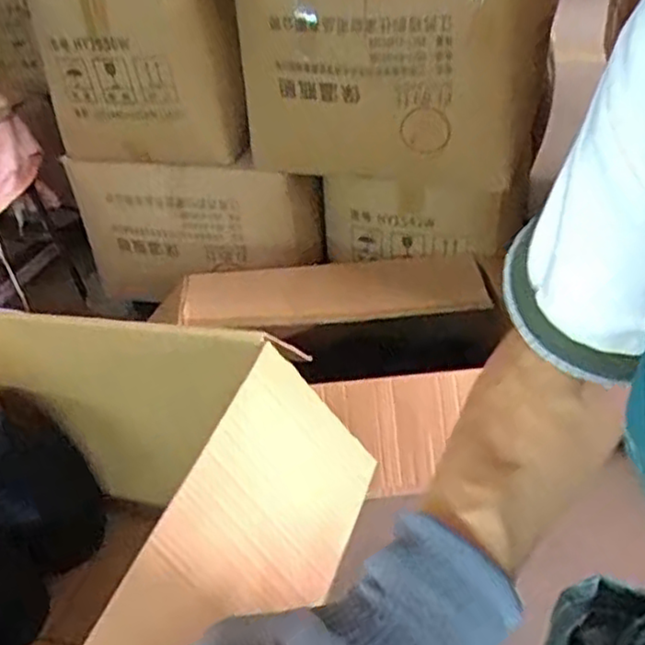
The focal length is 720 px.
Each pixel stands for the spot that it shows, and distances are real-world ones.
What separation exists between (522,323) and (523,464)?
7.4 centimetres

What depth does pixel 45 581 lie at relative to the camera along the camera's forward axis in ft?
3.024

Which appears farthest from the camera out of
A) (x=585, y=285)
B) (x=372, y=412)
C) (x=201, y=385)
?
(x=372, y=412)

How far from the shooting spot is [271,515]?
2.286 ft

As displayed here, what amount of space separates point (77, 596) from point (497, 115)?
45.45 inches

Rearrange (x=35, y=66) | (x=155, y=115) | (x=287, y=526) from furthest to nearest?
(x=35, y=66) → (x=155, y=115) → (x=287, y=526)

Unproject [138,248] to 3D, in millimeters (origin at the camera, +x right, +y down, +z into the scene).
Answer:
(-462, -185, 1816)

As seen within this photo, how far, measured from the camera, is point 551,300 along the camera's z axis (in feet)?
1.107

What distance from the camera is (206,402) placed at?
1.031 meters

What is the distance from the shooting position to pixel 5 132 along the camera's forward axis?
1.883 m

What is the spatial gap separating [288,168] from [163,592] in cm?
123.1

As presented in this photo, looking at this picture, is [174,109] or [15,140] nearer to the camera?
[174,109]

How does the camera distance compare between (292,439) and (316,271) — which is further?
(316,271)

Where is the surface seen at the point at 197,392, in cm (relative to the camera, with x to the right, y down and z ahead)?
(-17.4, 9.7, 101.2)

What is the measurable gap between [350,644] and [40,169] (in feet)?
6.650

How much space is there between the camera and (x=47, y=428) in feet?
3.022

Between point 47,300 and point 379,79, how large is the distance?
1.181 m

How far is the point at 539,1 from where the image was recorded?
143.9 cm

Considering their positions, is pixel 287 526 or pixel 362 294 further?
pixel 362 294

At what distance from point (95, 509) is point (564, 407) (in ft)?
2.553

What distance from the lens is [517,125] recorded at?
1533 mm

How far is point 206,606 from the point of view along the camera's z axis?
1.993 ft

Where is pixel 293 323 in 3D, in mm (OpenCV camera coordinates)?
(-65, 2, 1641)
